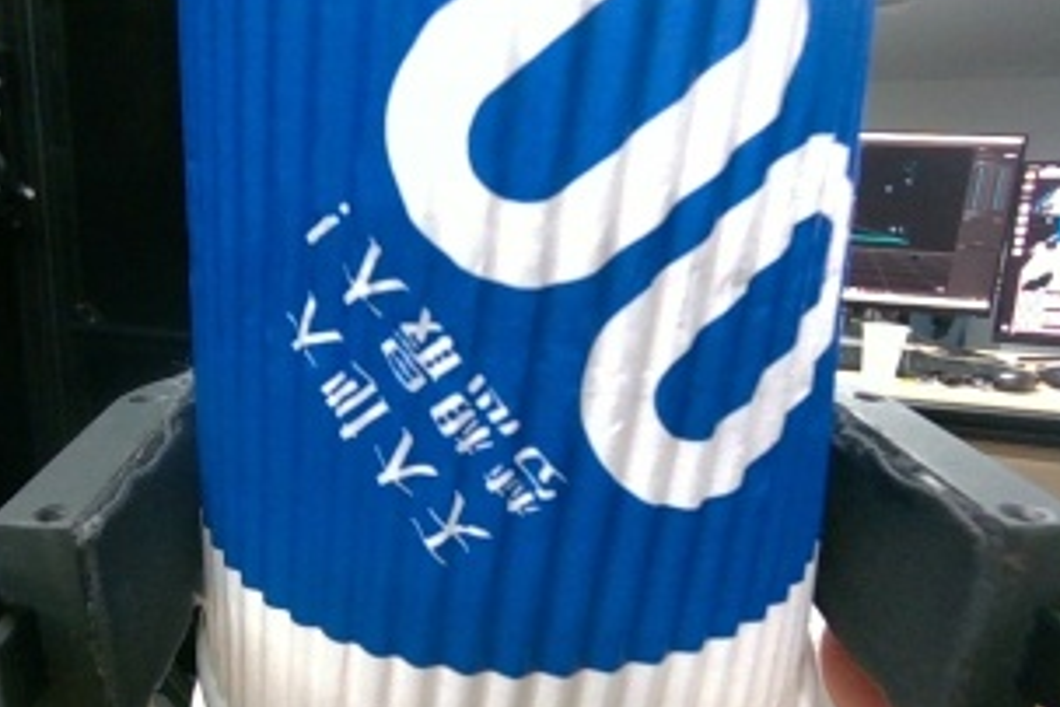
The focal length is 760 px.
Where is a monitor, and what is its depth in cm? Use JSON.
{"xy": [935, 176], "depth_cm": 151.2}
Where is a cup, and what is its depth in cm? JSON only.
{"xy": [519, 145], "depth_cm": 5.3}
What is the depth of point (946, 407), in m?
0.956
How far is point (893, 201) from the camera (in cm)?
154.3
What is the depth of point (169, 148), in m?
1.232
